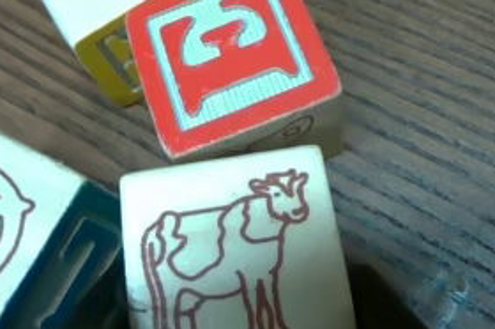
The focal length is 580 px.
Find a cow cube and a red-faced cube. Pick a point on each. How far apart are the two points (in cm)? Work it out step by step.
Cow cube: at (237, 285), depth ≈ 7.5 cm
Red-faced cube: at (237, 73), depth ≈ 9.2 cm
Offset in the image plane ≈ 2.8 cm
Depth offset = 9.2 - 7.5 = 1.7 cm
Distance = √(offset in the image plane² + depth offset²) = √(2.8² + 1.7²) = 3.3 cm
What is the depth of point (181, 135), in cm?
8.8
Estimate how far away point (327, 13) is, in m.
0.129
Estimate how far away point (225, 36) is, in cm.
9.5
